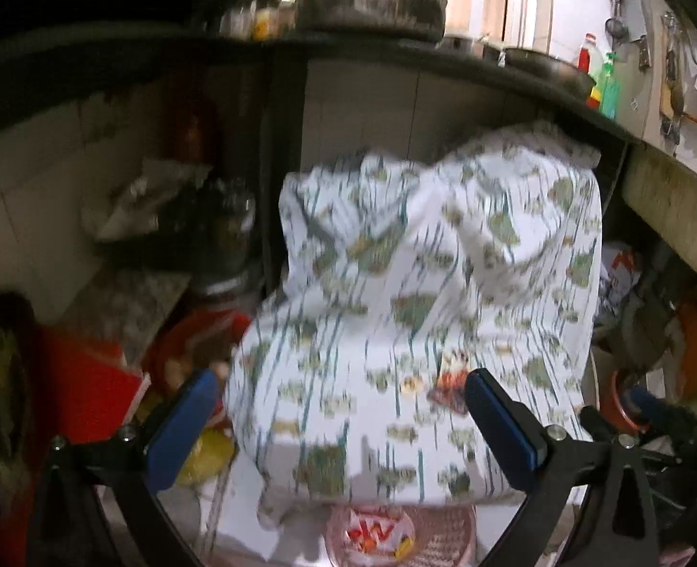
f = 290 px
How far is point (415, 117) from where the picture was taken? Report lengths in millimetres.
approximately 683 mm

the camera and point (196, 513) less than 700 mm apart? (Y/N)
Y

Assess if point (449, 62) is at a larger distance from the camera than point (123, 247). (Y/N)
N

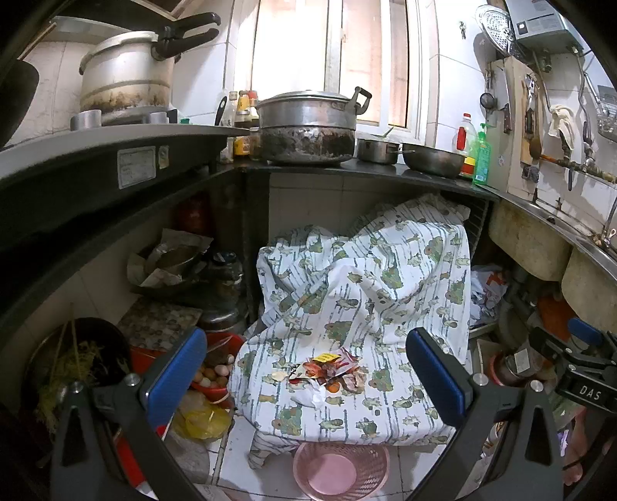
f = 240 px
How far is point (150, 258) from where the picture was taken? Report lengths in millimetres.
approximately 704 mm

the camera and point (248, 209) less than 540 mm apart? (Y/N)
N

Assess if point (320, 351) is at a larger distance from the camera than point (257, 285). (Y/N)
N

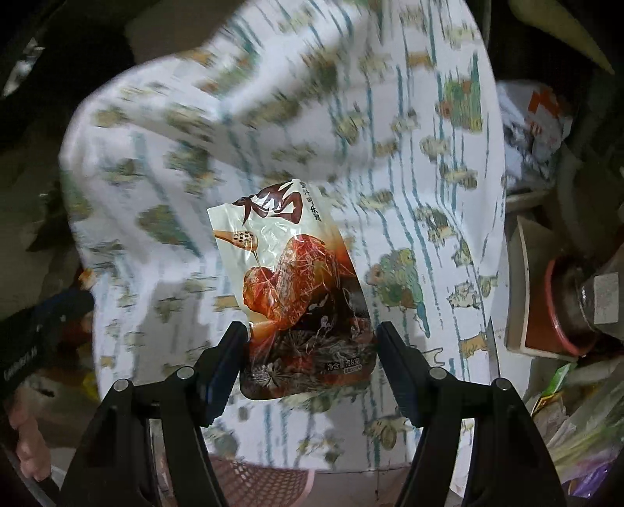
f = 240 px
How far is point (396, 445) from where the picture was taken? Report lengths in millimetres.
approximately 176 mm

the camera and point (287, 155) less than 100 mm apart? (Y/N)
N

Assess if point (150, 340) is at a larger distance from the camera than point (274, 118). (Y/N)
Y

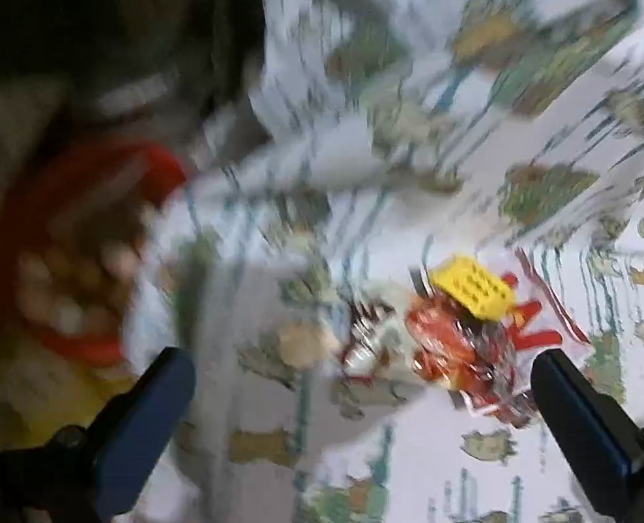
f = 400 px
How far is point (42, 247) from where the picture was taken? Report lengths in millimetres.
approximately 354 mm

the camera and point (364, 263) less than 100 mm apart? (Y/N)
N

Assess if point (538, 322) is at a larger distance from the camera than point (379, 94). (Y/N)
Y

